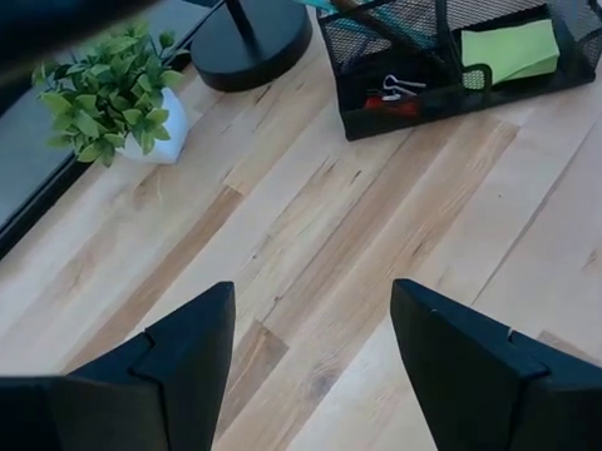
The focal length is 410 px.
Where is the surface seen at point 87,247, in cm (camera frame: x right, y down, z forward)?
(-23.7, 2.4, 43.5)

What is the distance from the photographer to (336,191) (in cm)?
37.5

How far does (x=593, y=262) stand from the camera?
0.29m

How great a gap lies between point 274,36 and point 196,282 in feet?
0.97

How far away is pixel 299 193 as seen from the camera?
38.6 centimetres

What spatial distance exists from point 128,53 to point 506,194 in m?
0.34

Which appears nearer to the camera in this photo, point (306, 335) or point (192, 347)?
point (192, 347)

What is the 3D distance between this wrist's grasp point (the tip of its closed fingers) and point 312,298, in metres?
0.23

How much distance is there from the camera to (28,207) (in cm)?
47.5

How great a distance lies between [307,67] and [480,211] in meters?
0.26

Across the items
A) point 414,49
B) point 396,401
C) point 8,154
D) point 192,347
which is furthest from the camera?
point 8,154

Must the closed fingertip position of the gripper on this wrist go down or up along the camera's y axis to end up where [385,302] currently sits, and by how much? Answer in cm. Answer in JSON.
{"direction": "down", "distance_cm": 3.9}

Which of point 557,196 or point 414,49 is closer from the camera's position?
point 557,196

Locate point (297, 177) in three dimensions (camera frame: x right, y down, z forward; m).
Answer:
(-0.004, -0.047, 0.395)

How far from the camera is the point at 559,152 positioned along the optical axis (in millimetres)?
331

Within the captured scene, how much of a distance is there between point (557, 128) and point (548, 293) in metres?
0.14

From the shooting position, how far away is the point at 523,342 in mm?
72

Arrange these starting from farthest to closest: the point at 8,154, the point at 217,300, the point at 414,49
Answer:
the point at 8,154 → the point at 414,49 → the point at 217,300

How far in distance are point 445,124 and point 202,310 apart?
1.131 feet

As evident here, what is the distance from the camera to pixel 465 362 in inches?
2.89

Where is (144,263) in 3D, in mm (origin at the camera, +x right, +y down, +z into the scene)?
(-158, 39, 401)

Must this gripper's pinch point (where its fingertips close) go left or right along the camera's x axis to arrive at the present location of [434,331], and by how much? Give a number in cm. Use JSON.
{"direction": "right", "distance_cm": 2.3}

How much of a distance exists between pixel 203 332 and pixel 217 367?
0.01m

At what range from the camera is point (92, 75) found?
1.098 ft

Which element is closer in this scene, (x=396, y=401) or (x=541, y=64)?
(x=396, y=401)

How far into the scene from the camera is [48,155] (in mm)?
2123

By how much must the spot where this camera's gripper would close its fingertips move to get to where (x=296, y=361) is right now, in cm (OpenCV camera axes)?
(-0.8, 8.4, 20.1)
